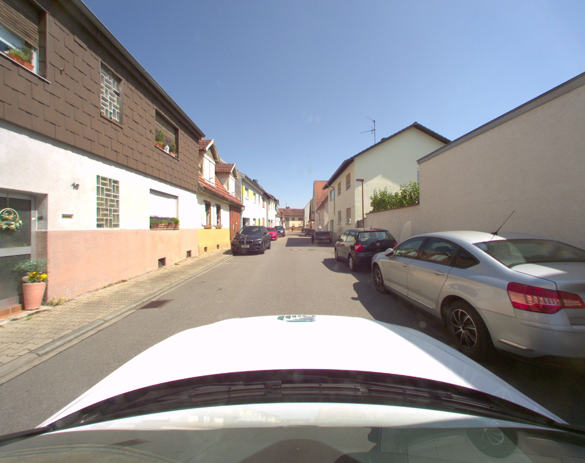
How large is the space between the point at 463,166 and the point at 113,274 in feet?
32.0

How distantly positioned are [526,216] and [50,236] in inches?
370

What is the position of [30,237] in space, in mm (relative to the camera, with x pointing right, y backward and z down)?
(-4839, -4373, 97)

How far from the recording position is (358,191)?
56.6 feet

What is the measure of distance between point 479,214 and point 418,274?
3.63m

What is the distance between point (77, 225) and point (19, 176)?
134cm

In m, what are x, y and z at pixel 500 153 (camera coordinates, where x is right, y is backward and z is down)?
(4.73, -5.31, -1.76)

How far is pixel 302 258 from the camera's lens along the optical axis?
37.0 ft

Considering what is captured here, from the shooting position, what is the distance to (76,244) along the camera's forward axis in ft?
16.5

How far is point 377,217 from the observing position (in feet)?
42.3

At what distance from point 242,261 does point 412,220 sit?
7357 mm

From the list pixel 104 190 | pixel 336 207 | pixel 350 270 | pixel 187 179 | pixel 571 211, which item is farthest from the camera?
pixel 336 207

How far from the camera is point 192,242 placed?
36.4 feet

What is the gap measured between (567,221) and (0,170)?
9414mm

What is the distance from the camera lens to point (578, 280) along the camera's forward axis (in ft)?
7.03

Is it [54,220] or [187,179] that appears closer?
[54,220]

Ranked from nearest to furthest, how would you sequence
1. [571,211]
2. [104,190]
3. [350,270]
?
[571,211] < [104,190] < [350,270]

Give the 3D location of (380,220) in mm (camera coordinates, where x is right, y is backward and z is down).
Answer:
(4672, -12509, -569)

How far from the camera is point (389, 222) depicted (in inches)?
451

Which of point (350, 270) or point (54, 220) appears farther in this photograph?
point (350, 270)

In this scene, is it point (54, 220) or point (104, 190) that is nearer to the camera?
point (54, 220)

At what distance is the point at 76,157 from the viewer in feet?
16.6

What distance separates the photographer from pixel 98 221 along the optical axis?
18.5ft
